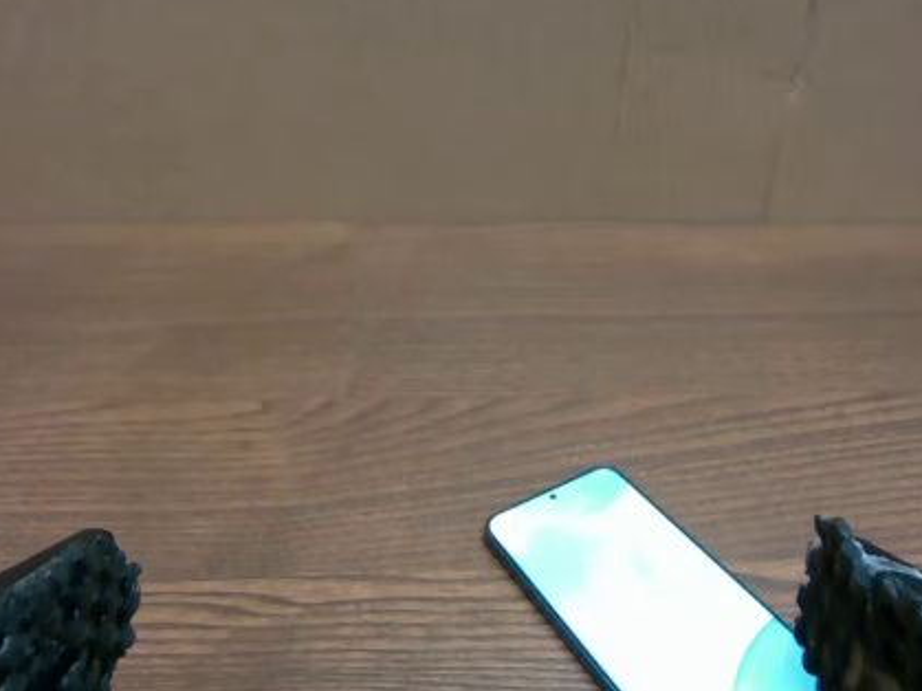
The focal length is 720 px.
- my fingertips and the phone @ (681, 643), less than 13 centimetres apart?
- No.
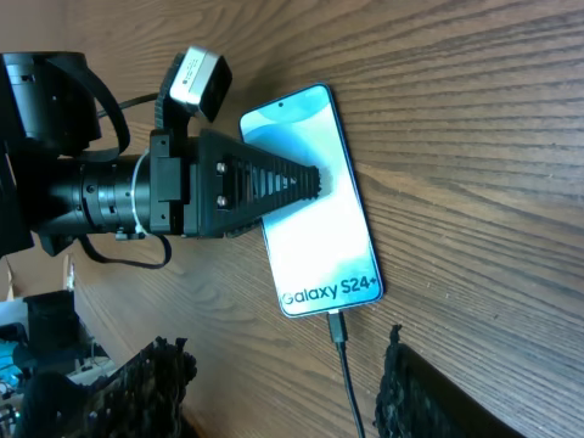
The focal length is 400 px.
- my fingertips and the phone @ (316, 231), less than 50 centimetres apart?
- Yes.
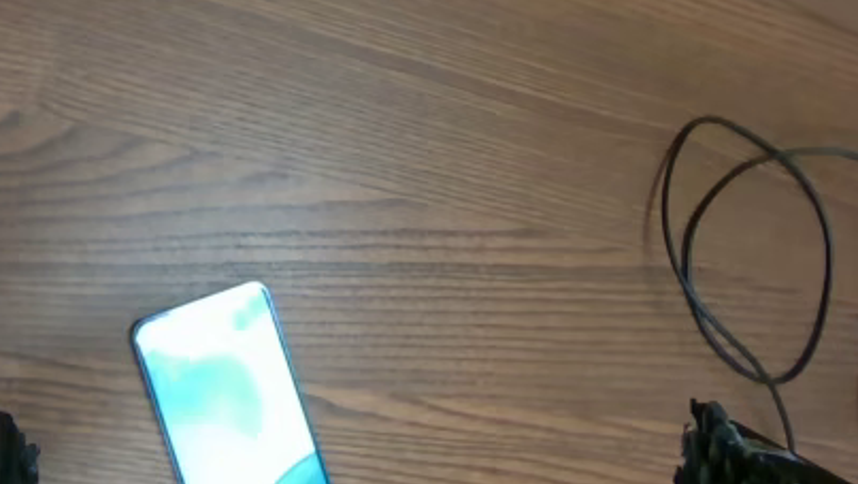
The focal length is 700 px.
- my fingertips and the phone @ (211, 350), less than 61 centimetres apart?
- Yes.
